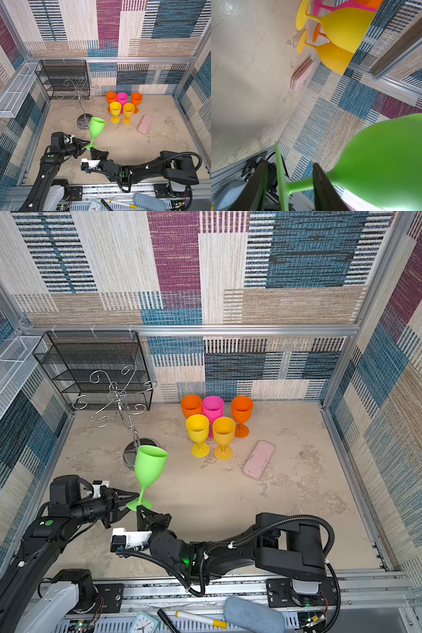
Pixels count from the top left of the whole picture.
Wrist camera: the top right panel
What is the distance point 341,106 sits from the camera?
2.928 ft

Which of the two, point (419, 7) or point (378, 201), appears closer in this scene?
point (378, 201)

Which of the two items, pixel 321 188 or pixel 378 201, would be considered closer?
pixel 321 188

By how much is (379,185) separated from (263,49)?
0.851 feet

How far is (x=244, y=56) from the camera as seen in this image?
18.7cm

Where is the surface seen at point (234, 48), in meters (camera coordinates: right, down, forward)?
(-0.129, -0.085, 0.162)

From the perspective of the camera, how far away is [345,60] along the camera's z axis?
1.144ft

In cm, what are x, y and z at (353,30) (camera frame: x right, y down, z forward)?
(7.6, -15.2, 27.6)

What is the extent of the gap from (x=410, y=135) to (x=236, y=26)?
0.752 feet

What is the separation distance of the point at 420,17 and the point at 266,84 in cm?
61.5

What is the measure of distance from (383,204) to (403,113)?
921mm

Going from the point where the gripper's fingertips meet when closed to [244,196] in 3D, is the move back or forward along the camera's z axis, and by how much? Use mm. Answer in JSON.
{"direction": "back", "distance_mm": 37}

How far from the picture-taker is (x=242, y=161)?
0.377m

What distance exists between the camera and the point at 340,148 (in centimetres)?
84.2

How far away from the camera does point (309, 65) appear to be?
1.722 feet

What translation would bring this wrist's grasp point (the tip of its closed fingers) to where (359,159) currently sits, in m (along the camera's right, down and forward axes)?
(0.055, -0.006, 0.015)

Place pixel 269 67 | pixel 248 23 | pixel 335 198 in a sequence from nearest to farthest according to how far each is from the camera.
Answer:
pixel 335 198
pixel 248 23
pixel 269 67

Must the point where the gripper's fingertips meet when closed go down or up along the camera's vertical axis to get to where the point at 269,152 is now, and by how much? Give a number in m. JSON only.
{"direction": "down", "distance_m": 0.212}

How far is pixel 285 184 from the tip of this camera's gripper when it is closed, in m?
0.022

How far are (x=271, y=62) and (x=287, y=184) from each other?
0.254m

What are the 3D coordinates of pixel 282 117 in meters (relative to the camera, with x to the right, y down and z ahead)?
(-0.183, 0.059, 0.607)

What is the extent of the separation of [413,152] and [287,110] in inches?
22.64

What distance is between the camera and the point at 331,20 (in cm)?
28.8

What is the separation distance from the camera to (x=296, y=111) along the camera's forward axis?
0.875m

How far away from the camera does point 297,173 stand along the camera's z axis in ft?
2.671

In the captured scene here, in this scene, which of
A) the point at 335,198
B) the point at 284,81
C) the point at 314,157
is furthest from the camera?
the point at 314,157

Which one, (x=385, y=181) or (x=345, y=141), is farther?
(x=345, y=141)
